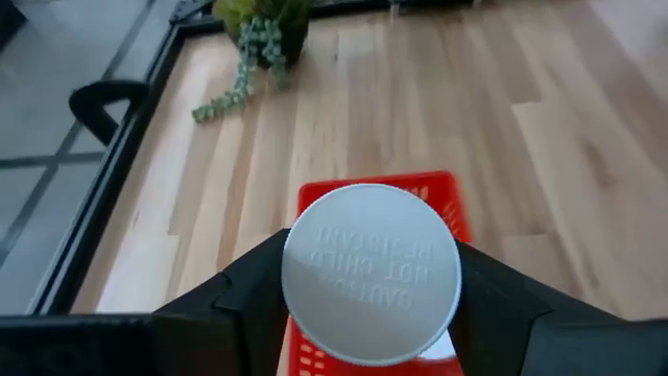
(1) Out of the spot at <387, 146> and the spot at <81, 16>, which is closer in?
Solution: I'd say the spot at <387, 146>.
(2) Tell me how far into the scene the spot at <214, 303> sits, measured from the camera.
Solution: 62 millimeters or so.
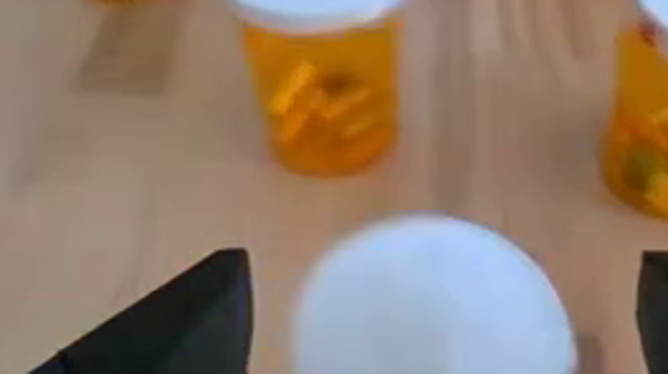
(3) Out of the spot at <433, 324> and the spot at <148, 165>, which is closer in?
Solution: I'd say the spot at <433, 324>.
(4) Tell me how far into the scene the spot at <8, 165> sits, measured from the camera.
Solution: 245 millimeters or so.
